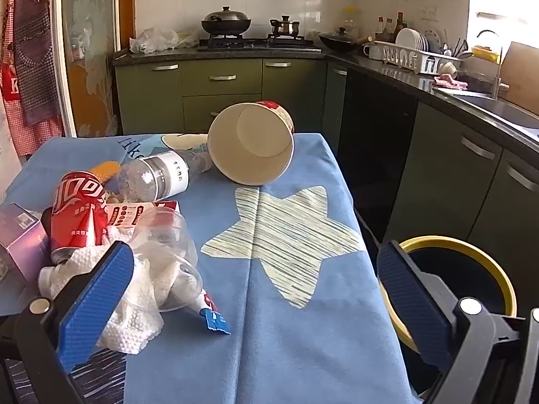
If the pink carton at 18,234 must end up exactly halfway across the photo, which way does it travel, right or left?
=> Right
Would you be wrong to say the pink carton at 18,234 is in neither the centre nor the left of the picture?
=> Yes
